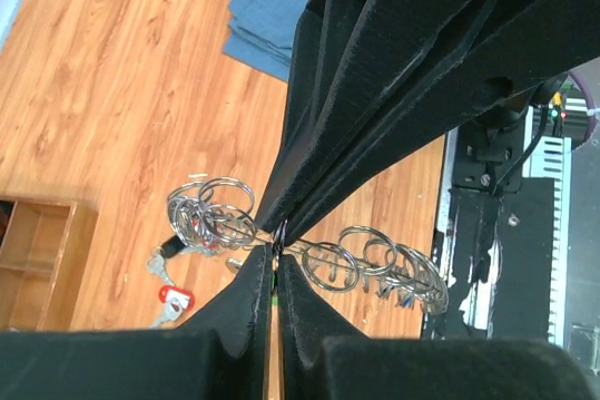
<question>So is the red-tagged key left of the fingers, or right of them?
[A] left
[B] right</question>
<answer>[A] left</answer>
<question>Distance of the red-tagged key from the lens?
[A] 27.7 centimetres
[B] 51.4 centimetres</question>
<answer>[B] 51.4 centimetres</answer>
